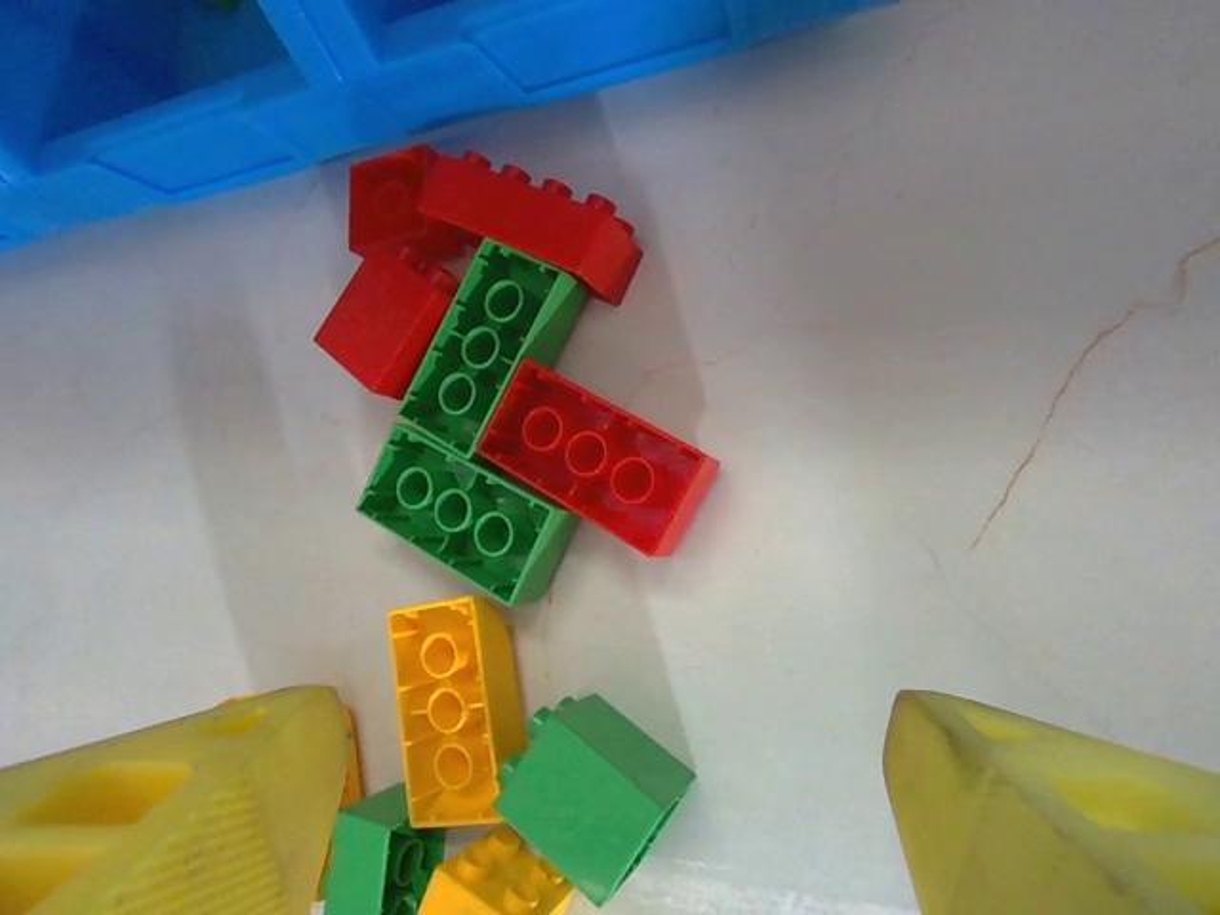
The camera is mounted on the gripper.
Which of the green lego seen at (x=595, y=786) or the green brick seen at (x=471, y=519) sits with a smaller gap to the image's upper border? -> the green brick
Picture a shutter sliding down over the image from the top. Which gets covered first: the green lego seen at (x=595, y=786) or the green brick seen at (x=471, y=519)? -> the green brick
